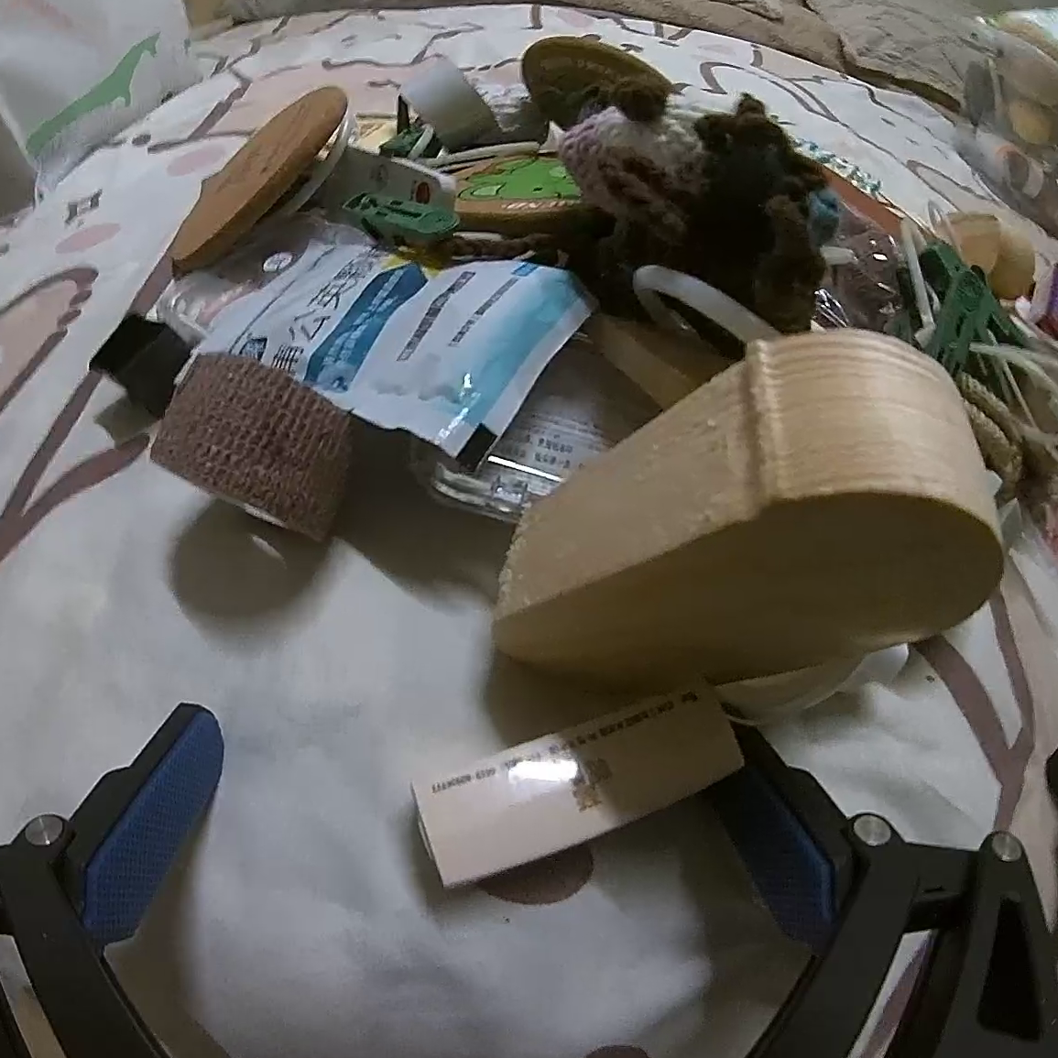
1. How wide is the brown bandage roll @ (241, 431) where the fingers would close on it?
Somewhere near 2.5 centimetres.
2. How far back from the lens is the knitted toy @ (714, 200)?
That's 8.0 centimetres.
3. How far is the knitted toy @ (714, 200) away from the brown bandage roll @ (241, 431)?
Looks like 9.8 centimetres.
